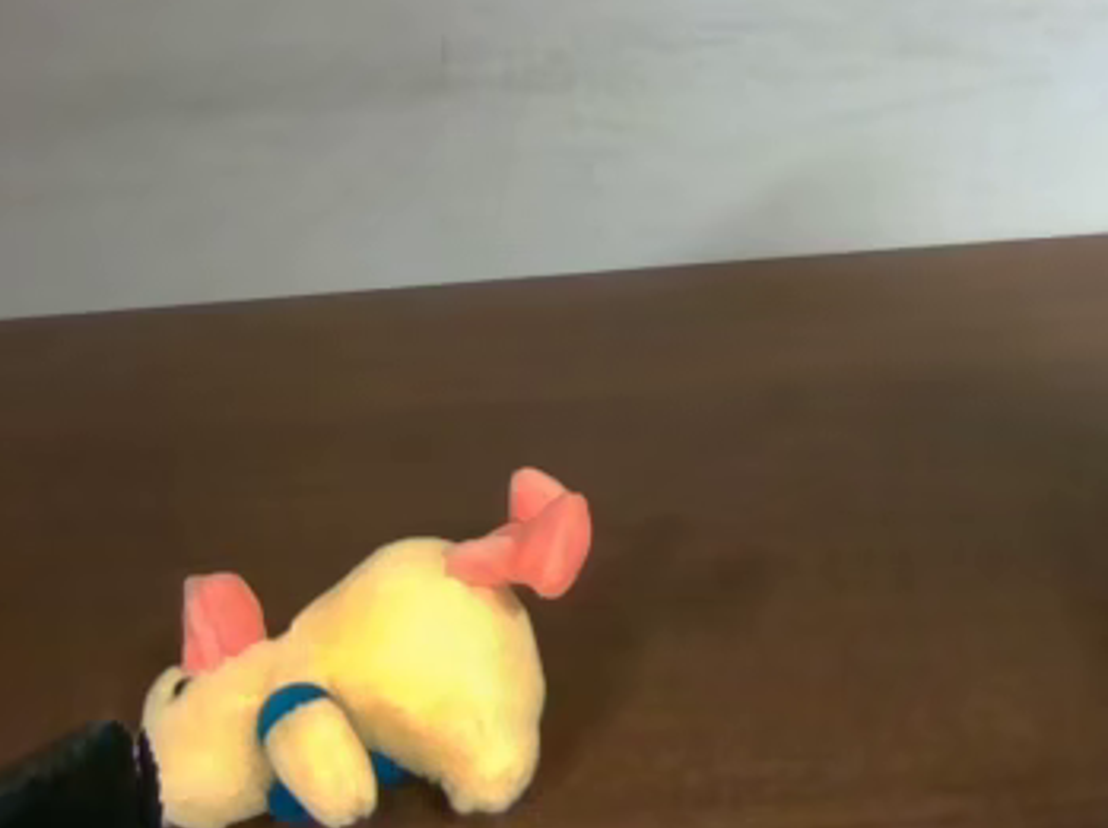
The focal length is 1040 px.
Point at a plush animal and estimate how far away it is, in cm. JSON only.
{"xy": [395, 690], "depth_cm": 28.8}
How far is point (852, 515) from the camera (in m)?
0.400
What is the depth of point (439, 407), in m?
0.506
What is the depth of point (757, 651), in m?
0.342
